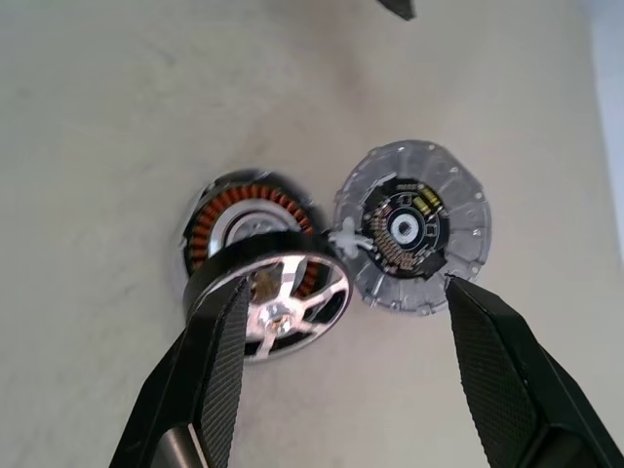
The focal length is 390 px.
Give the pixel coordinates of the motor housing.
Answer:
(228,226)

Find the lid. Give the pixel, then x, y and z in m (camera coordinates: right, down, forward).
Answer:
[410, 228], at (0.055, -0.001, 0.207)

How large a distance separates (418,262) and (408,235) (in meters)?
0.016

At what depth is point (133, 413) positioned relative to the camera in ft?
0.210

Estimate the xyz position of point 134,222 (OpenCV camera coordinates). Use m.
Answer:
(-0.089, -0.004, 0.198)

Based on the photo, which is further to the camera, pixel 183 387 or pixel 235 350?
pixel 235 350

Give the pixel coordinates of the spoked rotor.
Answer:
(278, 298)

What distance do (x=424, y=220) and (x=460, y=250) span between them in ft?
0.083

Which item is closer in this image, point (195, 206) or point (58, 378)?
point (58, 378)

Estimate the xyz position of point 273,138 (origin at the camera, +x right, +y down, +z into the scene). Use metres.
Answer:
(-0.023, -0.063, 0.264)

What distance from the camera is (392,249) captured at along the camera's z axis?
0.699 ft

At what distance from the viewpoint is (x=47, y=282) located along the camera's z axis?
6.83 inches

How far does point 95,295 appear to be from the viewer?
18.3 centimetres

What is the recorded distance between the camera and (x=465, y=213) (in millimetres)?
183

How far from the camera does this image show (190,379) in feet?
0.225

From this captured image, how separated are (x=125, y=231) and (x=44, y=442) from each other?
3.83 inches

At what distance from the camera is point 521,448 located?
0.068m

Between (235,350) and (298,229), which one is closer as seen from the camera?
(235,350)

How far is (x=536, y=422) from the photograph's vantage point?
6.3 centimetres

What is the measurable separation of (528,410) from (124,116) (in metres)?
0.217
